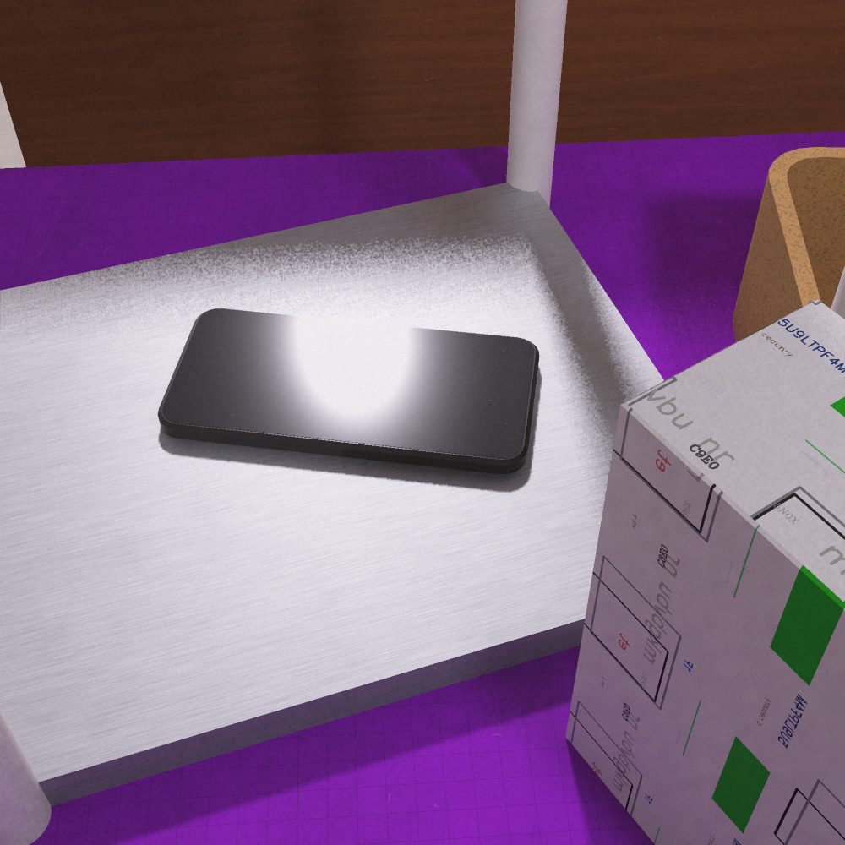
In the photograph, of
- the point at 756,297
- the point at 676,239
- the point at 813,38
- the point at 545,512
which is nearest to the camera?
the point at 545,512

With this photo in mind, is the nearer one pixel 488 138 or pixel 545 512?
pixel 545 512

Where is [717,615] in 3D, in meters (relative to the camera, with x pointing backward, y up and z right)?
(-0.275, -0.044, 0.068)

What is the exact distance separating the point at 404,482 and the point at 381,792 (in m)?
0.114

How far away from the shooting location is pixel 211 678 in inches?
15.17

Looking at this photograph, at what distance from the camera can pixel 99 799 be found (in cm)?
37.6

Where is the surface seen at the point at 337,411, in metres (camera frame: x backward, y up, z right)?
(-0.453, 0.004, -0.032)

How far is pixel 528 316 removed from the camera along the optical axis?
500 mm

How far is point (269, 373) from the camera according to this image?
1.533ft

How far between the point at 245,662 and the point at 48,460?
0.120 m

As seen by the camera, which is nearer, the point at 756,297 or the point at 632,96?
the point at 756,297

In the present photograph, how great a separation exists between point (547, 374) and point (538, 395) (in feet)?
0.041

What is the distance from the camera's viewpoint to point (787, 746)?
27.4cm

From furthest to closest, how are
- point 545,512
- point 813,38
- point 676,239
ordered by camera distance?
1. point 813,38
2. point 676,239
3. point 545,512

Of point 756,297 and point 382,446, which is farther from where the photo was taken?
point 756,297

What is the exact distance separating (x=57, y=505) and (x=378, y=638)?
0.430 ft

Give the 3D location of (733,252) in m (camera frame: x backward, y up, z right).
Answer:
(-0.553, 0.079, 0.144)

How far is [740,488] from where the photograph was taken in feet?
0.833

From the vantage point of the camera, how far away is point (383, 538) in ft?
1.387

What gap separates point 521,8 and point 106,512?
264mm

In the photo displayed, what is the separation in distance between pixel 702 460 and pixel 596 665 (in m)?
0.105

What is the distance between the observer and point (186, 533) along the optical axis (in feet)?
1.394

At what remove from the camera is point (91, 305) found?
507 mm
